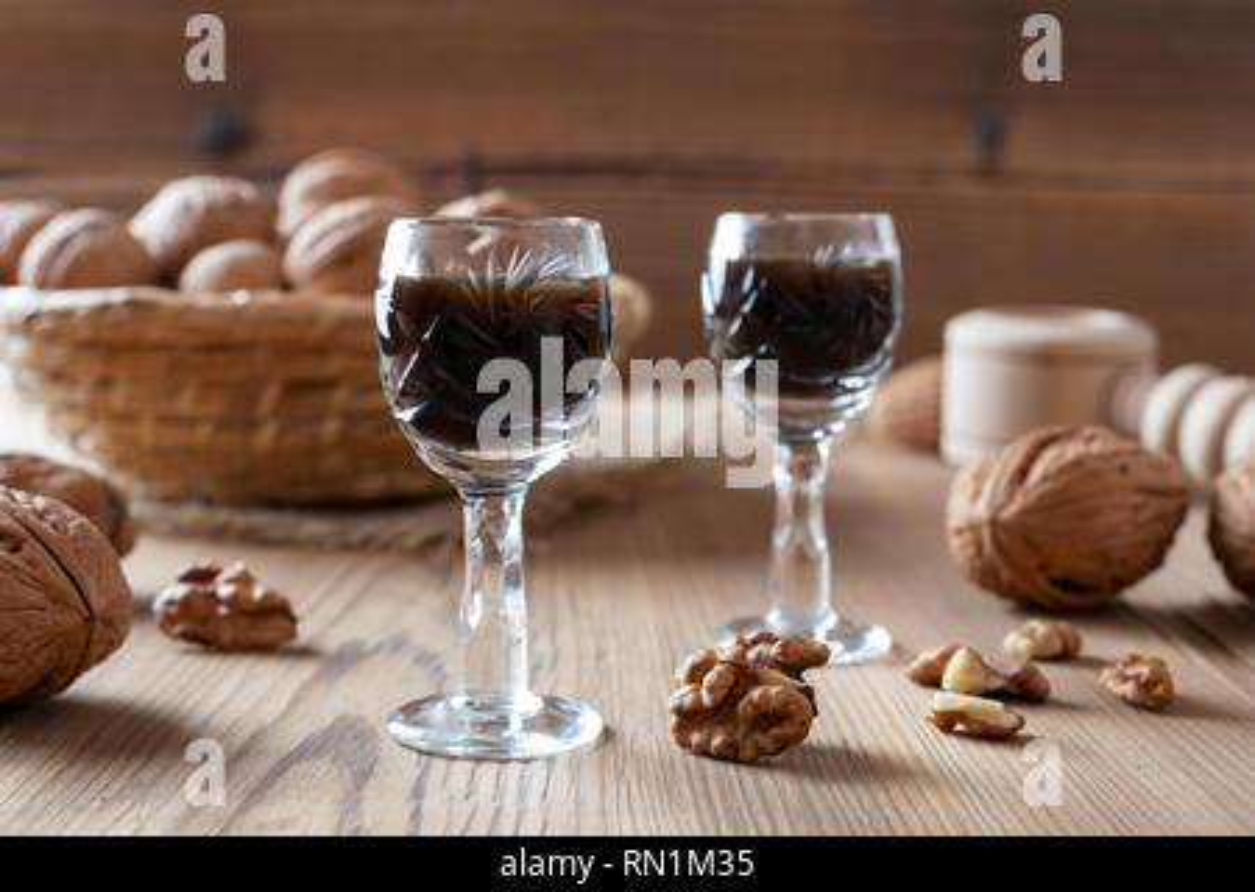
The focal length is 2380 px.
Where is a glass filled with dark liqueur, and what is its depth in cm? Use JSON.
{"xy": [495, 436], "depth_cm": 40.6}
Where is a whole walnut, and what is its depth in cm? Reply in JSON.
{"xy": [1066, 517], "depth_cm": 47.0}
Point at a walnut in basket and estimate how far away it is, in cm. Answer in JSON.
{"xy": [199, 218], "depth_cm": 57.4}
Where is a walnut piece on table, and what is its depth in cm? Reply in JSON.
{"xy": [746, 698], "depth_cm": 40.2}
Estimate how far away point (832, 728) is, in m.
0.414
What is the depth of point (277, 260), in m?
0.563
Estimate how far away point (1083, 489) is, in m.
0.471
